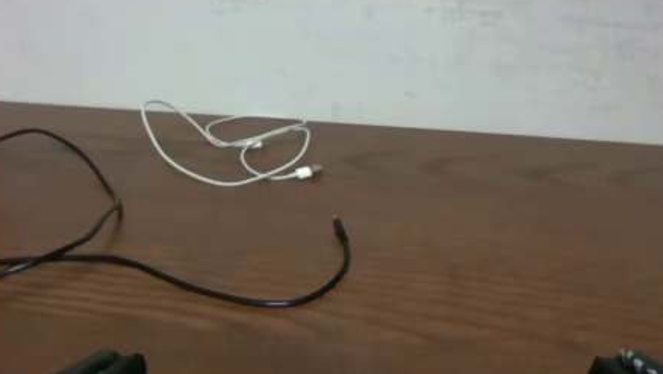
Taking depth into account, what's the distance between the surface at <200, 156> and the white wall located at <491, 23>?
~13.8 inches.
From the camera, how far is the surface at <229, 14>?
~22.6 inches.
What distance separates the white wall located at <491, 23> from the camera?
~21.3 inches.
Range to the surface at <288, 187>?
~19.0 inches.
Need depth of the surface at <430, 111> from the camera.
~23.5 inches.
